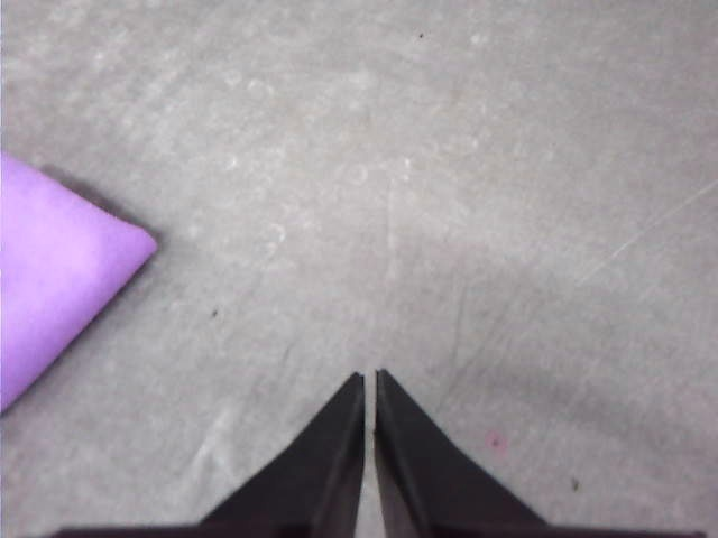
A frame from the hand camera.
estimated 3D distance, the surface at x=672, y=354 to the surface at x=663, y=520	7.7 cm
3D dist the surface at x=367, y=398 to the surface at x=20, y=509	22.4 cm
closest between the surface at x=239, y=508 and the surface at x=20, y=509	the surface at x=239, y=508
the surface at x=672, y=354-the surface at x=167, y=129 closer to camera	the surface at x=672, y=354
